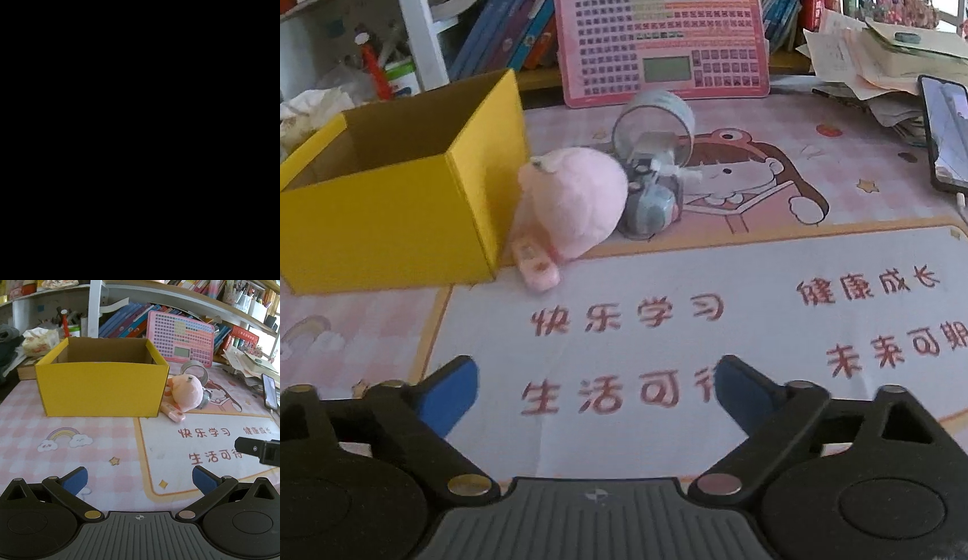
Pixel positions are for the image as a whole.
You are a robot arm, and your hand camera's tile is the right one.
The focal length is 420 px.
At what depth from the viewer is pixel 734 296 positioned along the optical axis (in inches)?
12.04

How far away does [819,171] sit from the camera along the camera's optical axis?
421mm

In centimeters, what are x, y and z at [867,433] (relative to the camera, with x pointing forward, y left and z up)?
(6.7, -4.6, -2.9)

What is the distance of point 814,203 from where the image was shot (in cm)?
38.1

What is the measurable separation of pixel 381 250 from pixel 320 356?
0.108 metres

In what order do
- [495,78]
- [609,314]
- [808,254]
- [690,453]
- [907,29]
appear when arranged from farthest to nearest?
[907,29] → [495,78] → [808,254] → [609,314] → [690,453]

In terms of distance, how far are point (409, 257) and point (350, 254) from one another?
0.060 m

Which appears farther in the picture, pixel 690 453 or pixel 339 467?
pixel 690 453

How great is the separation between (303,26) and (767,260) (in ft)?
3.518

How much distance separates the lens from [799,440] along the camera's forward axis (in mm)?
70

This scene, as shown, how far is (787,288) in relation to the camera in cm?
30.6

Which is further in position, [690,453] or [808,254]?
[808,254]

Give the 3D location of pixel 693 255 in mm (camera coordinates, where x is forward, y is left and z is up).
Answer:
(343, -56, 20)

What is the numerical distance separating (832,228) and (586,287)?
22.3 cm

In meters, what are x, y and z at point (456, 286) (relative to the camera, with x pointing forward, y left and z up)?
(0.338, 0.140, -0.006)

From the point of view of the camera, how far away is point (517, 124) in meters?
0.422

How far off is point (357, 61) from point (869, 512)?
3.398 ft

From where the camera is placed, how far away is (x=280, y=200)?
268mm

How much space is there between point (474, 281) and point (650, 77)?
1.391 feet

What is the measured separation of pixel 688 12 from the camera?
1.789ft

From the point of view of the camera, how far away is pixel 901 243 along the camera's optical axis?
1.080 feet

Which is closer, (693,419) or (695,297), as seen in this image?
(693,419)

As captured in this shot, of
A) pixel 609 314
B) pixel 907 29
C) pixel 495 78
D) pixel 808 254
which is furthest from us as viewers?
pixel 907 29
